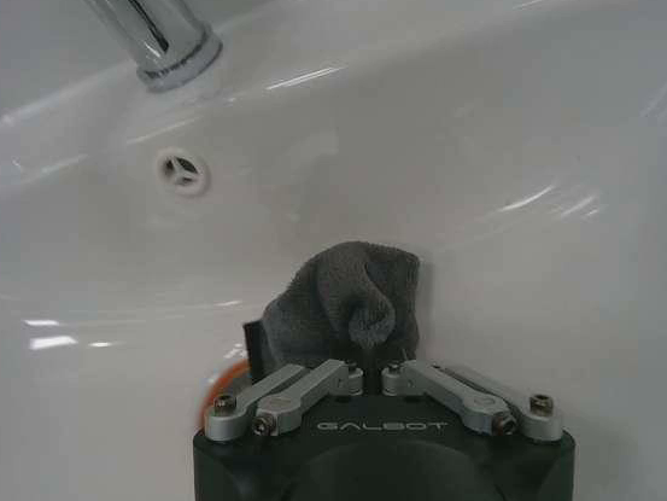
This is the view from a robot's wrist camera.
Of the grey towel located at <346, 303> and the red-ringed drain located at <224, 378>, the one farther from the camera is the red-ringed drain.
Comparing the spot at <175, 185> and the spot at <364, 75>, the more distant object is the spot at <175, 185>.
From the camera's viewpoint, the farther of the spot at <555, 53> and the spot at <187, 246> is the spot at <187, 246>.
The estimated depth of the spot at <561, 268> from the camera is 8 inches.
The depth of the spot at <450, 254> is 9 inches.
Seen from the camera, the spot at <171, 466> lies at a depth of 11 inches.
